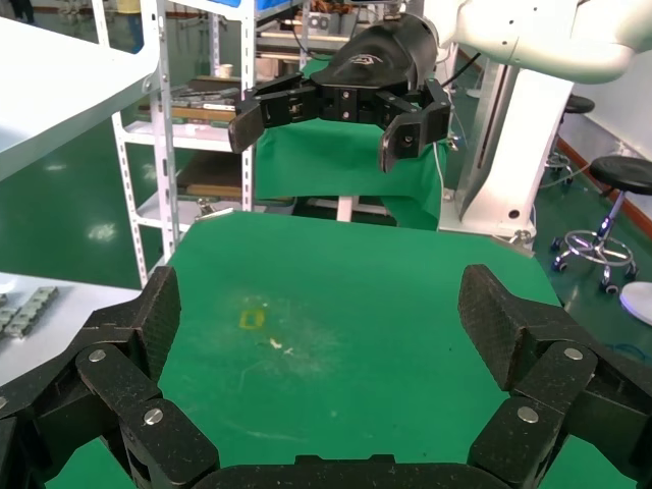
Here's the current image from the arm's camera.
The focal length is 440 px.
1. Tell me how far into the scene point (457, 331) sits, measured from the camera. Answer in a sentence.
Measured from the camera, point (457, 331) is 22.5 inches away.
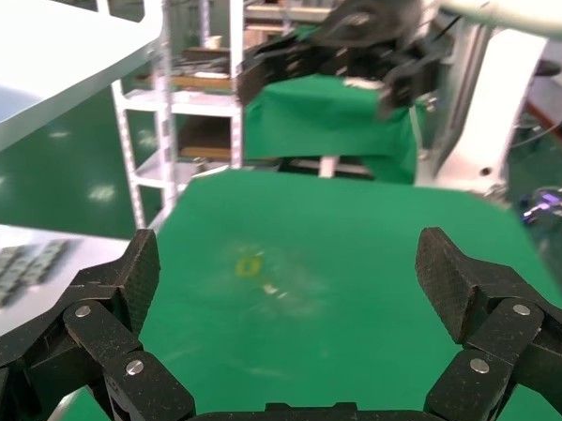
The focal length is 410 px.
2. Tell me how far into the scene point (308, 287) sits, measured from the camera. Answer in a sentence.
Measured from the camera, point (308, 287) is 20.4 inches away.
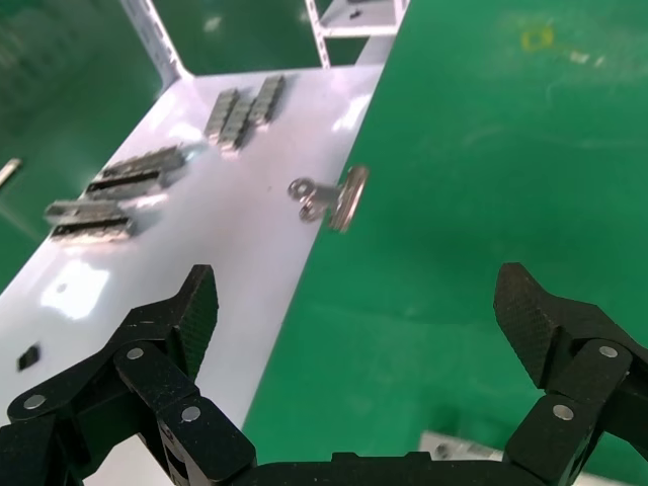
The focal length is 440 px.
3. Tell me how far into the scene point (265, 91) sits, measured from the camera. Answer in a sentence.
Measured from the camera, point (265, 91) is 24.3 inches away.
